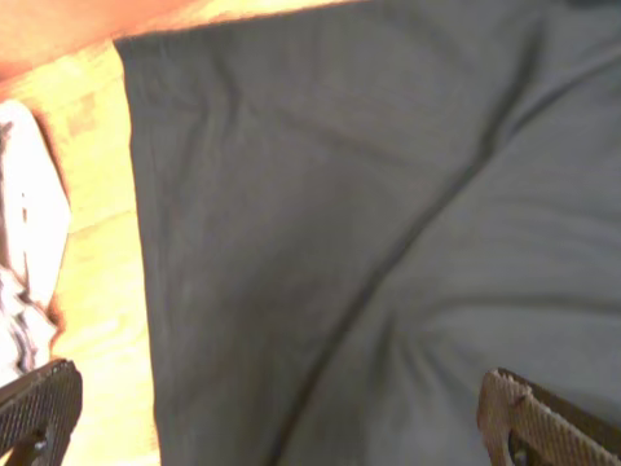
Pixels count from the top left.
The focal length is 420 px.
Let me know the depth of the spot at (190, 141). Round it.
14 inches.
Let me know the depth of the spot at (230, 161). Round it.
14 inches.
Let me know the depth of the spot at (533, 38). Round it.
13 inches.
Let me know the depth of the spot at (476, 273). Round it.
13 inches.
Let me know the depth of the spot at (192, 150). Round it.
14 inches.
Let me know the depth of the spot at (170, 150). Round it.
14 inches.
